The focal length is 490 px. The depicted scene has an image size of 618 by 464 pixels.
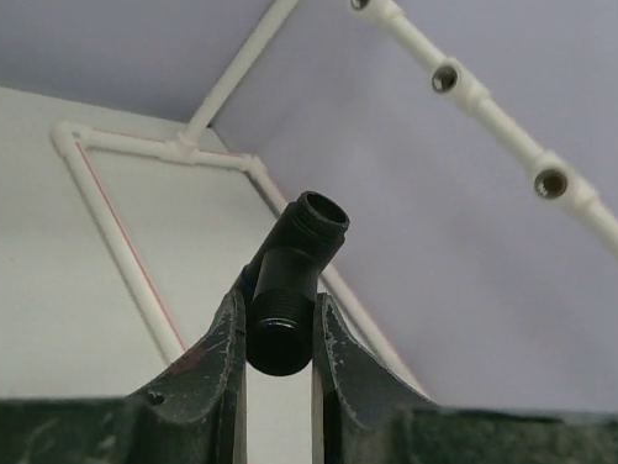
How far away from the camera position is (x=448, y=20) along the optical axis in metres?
0.753

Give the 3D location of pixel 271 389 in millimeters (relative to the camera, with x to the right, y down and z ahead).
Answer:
(-45, 192, 584)

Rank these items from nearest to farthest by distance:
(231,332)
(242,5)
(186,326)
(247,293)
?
(231,332) < (247,293) < (186,326) < (242,5)

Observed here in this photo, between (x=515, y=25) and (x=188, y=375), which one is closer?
(x=188, y=375)

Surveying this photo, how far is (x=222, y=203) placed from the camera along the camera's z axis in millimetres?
807

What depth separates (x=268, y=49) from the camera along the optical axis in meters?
0.949

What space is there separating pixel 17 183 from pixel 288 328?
0.539 metres

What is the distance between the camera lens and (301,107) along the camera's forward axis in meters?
0.910

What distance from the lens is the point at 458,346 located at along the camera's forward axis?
29.83 inches

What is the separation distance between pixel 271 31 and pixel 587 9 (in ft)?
1.398

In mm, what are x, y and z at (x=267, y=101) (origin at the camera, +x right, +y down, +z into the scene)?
(-83, -255, 951)

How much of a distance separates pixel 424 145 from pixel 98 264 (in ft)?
1.704

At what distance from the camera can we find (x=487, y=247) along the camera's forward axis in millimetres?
730

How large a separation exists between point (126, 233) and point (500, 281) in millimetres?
528

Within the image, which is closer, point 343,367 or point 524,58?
point 343,367

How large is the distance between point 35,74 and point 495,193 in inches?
28.49

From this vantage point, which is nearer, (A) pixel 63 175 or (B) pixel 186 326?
(B) pixel 186 326

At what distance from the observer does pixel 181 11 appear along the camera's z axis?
800 millimetres

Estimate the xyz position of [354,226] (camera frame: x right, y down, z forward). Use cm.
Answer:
(8.0, -0.9, 85.5)

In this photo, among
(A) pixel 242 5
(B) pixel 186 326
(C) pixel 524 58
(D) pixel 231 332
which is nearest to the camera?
(D) pixel 231 332

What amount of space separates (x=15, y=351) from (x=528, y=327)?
0.643m

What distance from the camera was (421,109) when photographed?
0.783m

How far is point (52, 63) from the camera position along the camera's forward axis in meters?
0.737
